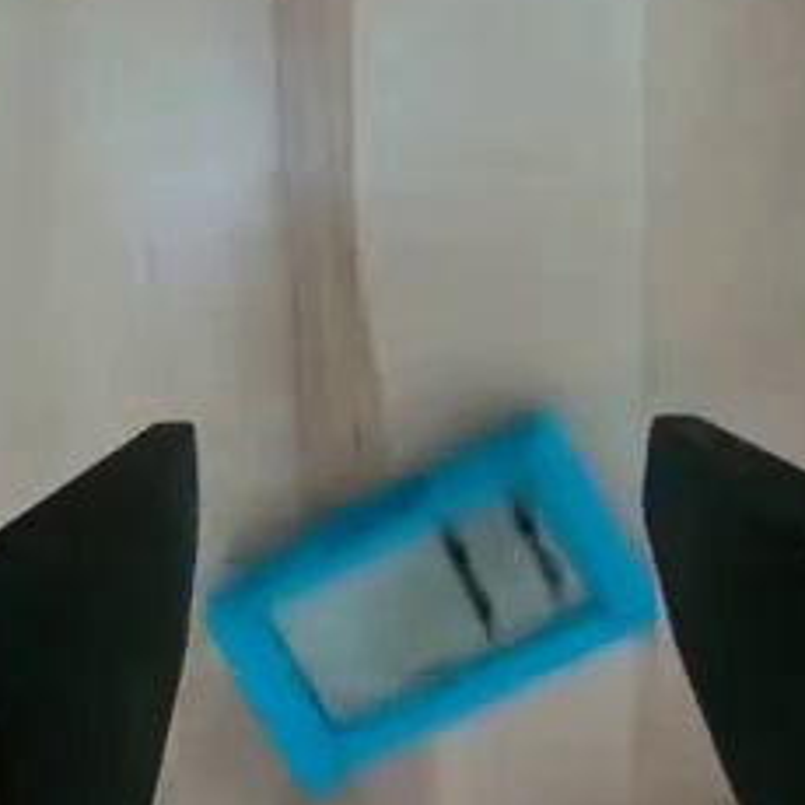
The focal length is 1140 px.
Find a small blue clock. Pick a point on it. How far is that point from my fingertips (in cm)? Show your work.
Where the fingertips would meet: at (457, 489), depth ≈ 10.9 cm
Small blue clock: at (467, 579), depth ≈ 17.8 cm
Forward = object depth − fingertip depth = 17.8 − 10.9 = 6.9 cm
Right of the fingertips ≈ 0.8 cm
Down from the fingertips ≈ 2.6 cm
Distance = √(forward² + right² + down²) = √(6.9² + 0.8² + 2.6²) = 7.4 cm
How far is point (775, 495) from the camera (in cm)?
8.6
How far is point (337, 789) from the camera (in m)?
0.20
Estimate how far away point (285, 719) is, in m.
0.18
